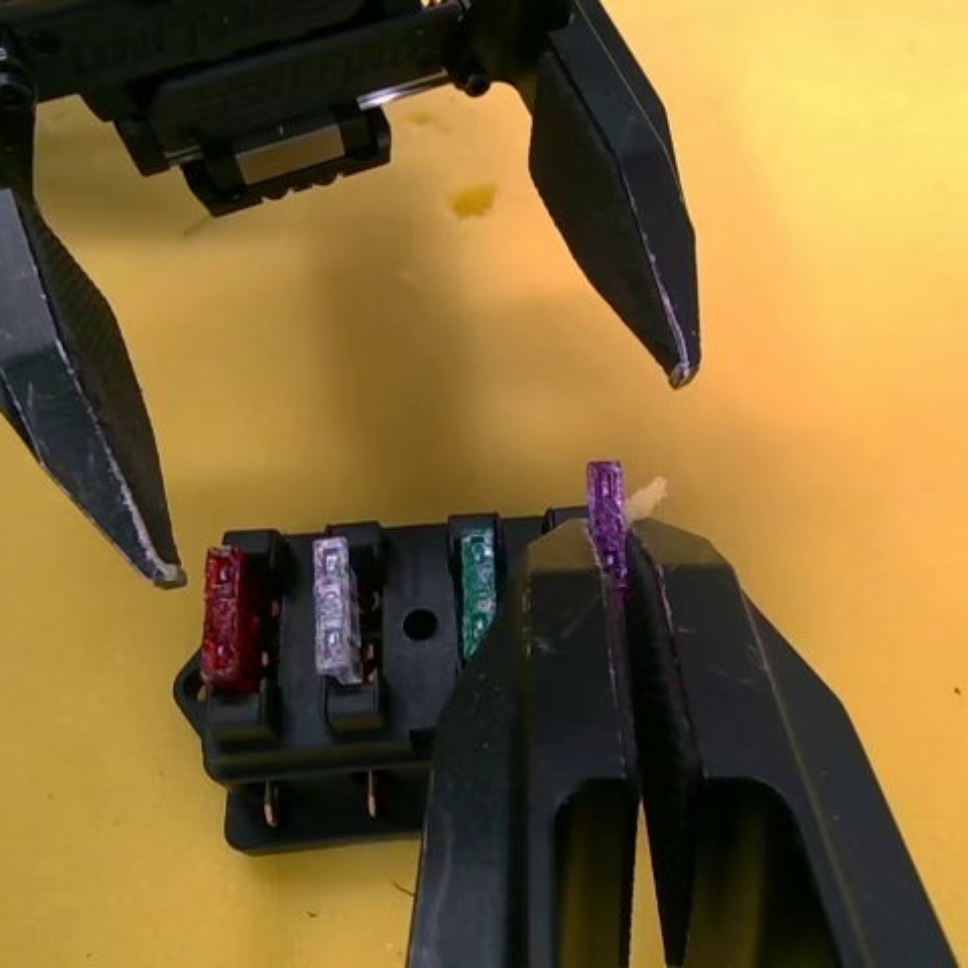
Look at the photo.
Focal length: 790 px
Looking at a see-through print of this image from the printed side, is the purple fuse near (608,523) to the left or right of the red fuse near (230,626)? right
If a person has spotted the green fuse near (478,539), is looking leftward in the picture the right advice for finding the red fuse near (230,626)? yes
